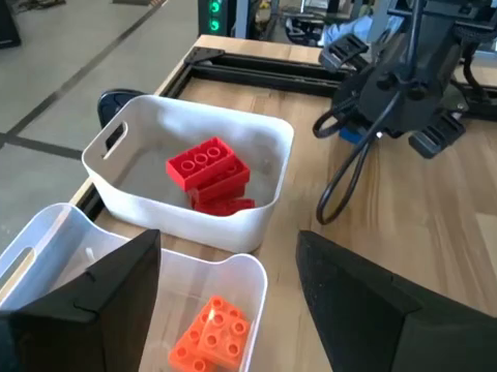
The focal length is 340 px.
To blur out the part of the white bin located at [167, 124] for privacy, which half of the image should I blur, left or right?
Left
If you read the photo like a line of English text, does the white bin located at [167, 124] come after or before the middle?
Before
